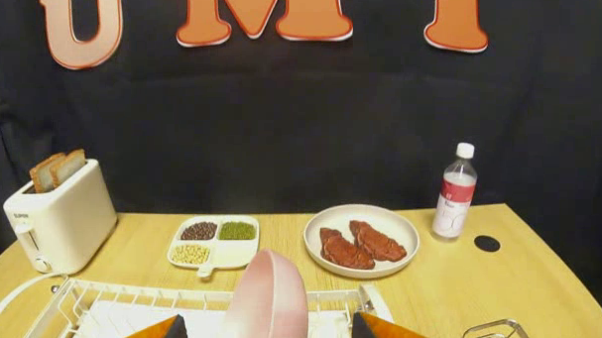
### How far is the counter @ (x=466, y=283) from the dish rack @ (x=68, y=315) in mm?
599mm

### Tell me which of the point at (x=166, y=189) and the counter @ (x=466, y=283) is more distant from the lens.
The point at (x=166, y=189)

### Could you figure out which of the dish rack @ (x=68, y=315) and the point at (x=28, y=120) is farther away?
The point at (x=28, y=120)

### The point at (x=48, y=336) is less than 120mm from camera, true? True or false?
False

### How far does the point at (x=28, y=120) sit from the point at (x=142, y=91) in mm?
396mm

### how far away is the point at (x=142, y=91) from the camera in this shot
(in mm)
636mm

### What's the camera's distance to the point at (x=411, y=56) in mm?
602mm

